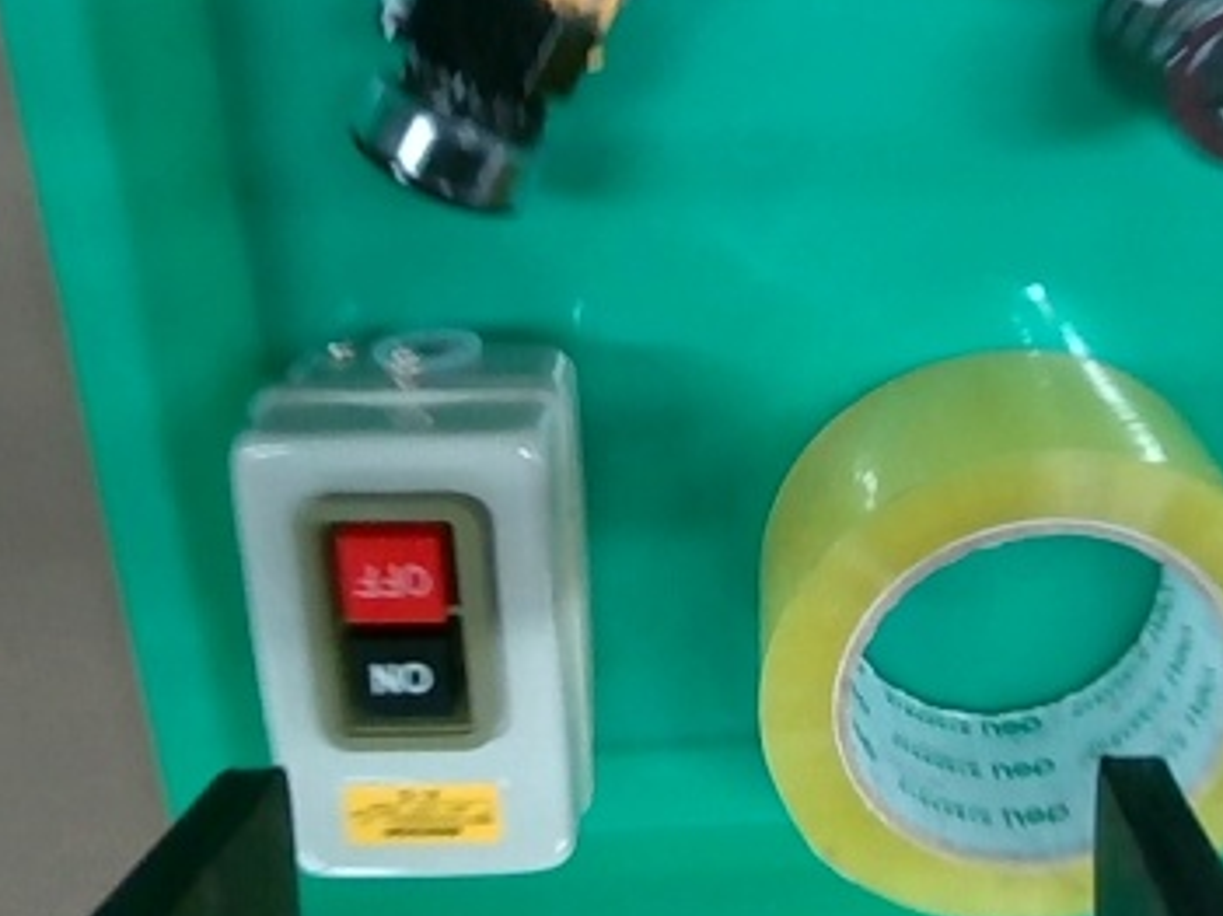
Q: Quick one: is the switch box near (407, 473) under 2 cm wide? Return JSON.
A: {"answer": false}
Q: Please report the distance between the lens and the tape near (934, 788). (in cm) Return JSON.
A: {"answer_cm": 28.8}
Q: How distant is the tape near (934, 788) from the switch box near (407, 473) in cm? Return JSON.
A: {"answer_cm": 13.4}
